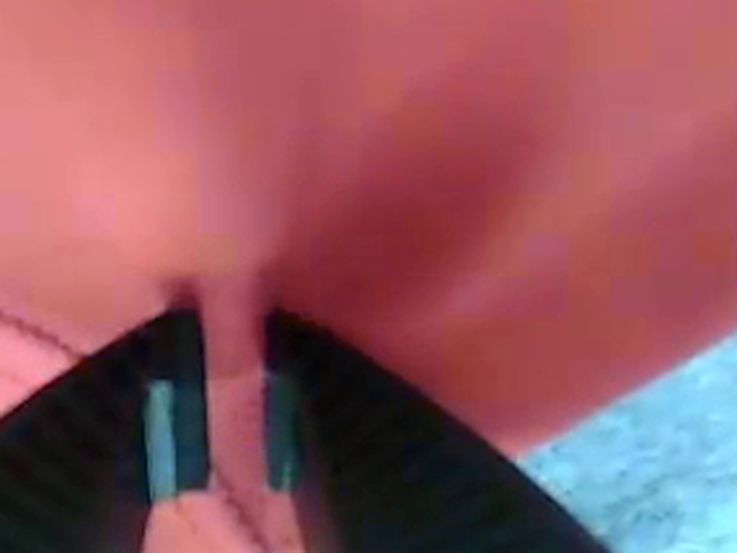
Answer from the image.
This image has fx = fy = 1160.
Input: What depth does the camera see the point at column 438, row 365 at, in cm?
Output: 14.8
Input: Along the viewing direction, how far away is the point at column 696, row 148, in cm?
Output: 12.8
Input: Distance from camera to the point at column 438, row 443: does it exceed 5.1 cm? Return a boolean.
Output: true
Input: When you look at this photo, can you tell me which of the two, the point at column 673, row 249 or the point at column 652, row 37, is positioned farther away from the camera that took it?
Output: point at column 673, row 249
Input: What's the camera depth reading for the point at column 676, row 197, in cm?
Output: 13.3
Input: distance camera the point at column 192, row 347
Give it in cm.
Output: 12.2
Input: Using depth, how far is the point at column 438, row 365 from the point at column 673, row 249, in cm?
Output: 3.1
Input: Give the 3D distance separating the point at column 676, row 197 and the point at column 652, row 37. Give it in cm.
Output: 2.3
